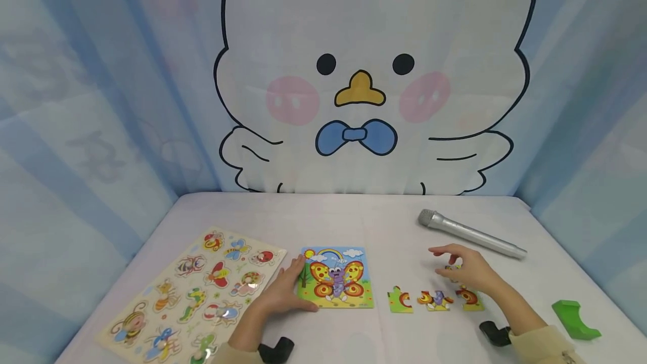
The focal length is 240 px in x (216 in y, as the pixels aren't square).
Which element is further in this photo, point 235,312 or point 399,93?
point 399,93

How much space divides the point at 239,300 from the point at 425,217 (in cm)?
46.8

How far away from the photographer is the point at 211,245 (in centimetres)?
58.2

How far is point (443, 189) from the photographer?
0.722 m

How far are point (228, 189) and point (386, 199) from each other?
18.36 inches

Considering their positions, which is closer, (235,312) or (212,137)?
(235,312)

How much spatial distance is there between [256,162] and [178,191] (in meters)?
0.268

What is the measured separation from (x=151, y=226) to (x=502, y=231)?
852mm

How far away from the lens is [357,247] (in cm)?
58.3

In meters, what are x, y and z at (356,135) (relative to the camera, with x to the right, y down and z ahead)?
(0.090, -0.138, 0.626)

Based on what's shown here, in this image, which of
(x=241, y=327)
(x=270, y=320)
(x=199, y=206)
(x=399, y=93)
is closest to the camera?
(x=241, y=327)

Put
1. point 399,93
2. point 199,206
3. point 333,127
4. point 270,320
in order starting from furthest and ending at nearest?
point 199,206
point 333,127
point 399,93
point 270,320

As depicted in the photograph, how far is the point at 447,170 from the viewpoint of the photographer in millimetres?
675

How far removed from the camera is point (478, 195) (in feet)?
2.358

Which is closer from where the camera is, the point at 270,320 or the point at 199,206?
the point at 270,320

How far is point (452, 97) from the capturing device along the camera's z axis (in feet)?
1.738

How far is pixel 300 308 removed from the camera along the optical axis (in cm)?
45.7

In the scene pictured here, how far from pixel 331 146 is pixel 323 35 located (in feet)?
0.873

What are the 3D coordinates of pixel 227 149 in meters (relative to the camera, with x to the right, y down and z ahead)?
(-0.255, -0.104, 0.665)

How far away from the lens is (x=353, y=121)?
60.0 cm

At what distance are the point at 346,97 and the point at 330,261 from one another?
1.331ft

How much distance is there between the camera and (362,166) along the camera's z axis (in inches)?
26.62

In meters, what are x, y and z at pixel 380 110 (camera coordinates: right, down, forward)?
(0.137, -0.189, 0.568)
